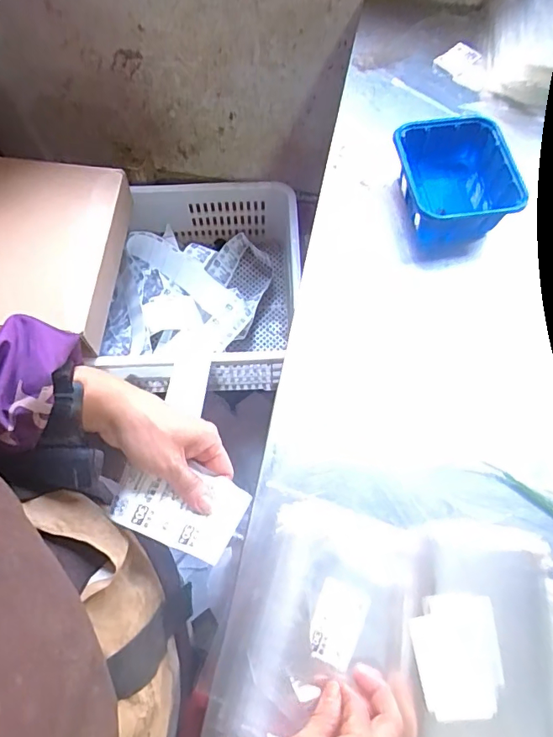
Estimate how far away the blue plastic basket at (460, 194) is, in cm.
55.1
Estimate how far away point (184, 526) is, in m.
0.379
